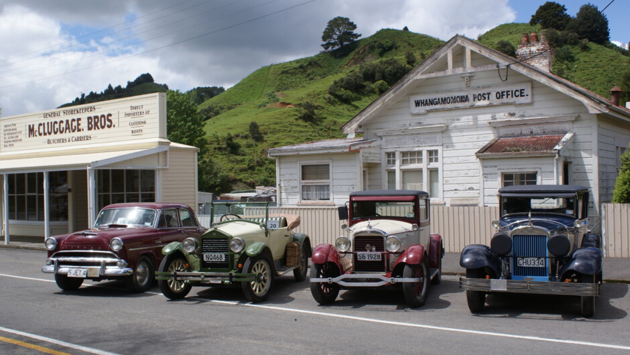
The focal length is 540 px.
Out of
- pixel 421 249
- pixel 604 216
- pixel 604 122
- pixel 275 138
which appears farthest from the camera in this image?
pixel 275 138

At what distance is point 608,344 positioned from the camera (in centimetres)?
607

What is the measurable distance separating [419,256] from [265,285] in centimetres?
275

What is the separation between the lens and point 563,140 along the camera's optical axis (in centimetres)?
1452

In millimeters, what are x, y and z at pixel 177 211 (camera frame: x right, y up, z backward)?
(-2983, -748, -11773)

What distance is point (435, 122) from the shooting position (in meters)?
17.3

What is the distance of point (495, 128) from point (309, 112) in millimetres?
46445

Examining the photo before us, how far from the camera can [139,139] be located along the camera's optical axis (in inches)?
784

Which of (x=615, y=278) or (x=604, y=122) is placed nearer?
(x=615, y=278)

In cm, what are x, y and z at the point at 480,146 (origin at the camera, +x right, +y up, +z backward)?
(503, 95, -1648)

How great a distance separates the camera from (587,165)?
48.7ft

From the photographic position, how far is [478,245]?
8.43 m

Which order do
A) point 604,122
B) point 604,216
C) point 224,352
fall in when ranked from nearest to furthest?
point 224,352, point 604,216, point 604,122

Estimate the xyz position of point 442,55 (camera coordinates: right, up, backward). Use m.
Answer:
(3.99, 3.84, -17.06)

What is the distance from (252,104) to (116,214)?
67852mm

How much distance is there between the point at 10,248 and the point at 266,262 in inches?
552

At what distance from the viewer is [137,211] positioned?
1133cm

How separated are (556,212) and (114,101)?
16827 millimetres

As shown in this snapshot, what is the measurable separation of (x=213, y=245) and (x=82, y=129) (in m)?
15.0

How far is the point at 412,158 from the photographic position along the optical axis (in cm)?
1762

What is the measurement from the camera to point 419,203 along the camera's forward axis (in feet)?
31.7

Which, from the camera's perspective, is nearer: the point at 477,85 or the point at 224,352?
the point at 224,352
